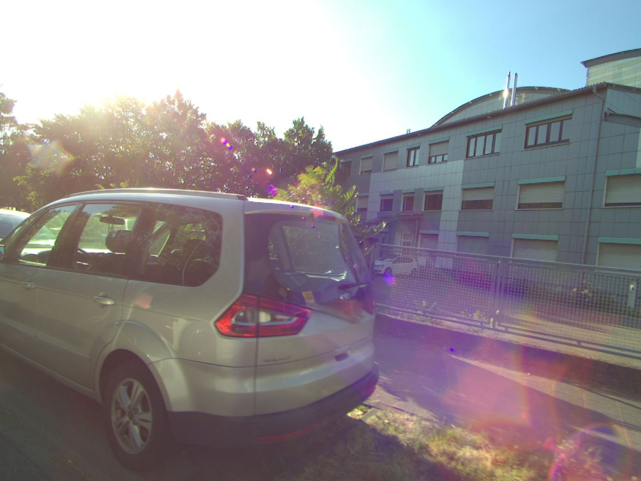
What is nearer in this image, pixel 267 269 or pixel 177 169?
pixel 267 269

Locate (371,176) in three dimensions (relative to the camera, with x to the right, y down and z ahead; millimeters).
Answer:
(4633, -5522, 35403)

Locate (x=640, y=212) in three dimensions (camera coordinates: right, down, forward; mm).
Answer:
(14507, -1212, 17435)

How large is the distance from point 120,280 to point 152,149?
30.4 metres

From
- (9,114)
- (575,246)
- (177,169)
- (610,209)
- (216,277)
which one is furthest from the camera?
(9,114)

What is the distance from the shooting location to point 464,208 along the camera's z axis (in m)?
27.1

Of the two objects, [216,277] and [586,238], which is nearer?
[216,277]

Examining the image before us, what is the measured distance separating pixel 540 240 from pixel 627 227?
4.28 m

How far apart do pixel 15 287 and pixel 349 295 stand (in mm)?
2883

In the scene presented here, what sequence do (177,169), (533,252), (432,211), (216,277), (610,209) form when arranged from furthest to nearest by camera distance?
(177,169)
(432,211)
(533,252)
(610,209)
(216,277)

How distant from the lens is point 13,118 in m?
60.2

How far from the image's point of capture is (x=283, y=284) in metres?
2.25

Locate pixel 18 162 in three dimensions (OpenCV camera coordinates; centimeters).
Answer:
(-3563, -883, 4832)

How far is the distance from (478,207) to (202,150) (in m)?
20.7

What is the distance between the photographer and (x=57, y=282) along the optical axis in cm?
302

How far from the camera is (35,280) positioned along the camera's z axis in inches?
128

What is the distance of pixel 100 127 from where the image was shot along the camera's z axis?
29056mm

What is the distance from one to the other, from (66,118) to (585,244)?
35359 mm

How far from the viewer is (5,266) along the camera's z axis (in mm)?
3632

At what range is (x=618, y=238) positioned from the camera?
59.4 ft

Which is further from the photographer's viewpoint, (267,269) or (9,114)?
(9,114)

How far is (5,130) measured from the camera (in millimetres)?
63101

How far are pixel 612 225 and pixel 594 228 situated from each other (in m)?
0.80
